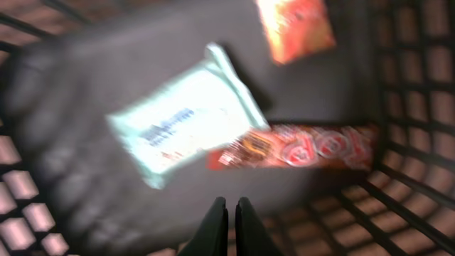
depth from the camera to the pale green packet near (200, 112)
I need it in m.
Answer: 0.214 m.
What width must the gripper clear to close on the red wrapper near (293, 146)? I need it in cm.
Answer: 4.2 cm.
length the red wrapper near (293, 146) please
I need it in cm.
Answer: 15.4 cm.
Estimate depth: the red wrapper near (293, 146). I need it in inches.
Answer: 9.2 in.
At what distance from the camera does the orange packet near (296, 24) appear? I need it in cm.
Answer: 20.3 cm.
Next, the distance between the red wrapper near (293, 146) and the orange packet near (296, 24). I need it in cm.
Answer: 11.4 cm.
